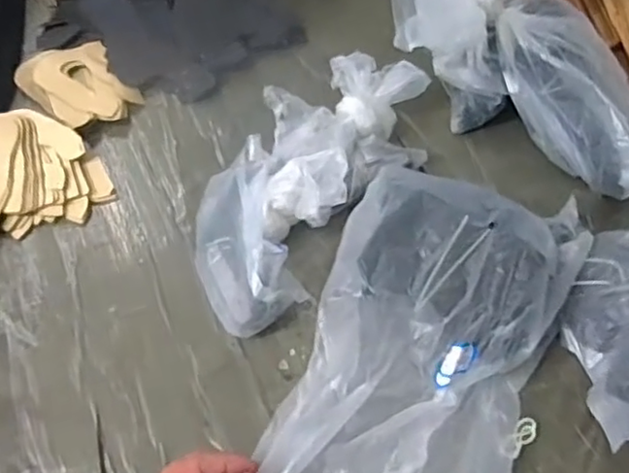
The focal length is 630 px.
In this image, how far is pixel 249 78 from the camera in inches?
27.15

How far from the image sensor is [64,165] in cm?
62.3

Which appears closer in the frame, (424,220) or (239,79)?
(424,220)

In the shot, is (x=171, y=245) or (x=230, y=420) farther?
(x=171, y=245)

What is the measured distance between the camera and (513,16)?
0.554 meters

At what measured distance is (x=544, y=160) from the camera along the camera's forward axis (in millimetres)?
598

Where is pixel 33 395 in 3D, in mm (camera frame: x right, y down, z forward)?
(-220, 122, 505)

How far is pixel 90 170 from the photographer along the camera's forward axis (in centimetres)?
62.9

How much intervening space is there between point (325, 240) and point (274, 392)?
0.146m

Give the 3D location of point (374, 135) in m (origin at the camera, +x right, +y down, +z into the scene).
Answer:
(0.056, -0.096, 0.583)

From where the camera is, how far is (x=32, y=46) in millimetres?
745

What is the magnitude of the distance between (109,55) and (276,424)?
1.549 ft

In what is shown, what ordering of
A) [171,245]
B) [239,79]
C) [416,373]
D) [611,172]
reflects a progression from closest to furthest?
[416,373] < [611,172] < [171,245] < [239,79]

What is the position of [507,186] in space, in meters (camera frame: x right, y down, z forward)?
(0.184, -0.049, 0.600)

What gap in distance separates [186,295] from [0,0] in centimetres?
49.1

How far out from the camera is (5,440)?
0.486 meters

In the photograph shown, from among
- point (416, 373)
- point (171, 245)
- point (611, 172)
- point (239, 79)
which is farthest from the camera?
point (239, 79)

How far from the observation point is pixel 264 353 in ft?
1.697

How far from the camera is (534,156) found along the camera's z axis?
60.3cm

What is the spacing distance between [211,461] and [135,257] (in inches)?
8.88

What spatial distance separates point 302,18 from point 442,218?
377mm

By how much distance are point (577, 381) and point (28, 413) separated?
0.417 m

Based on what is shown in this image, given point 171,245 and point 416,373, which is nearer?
point 416,373
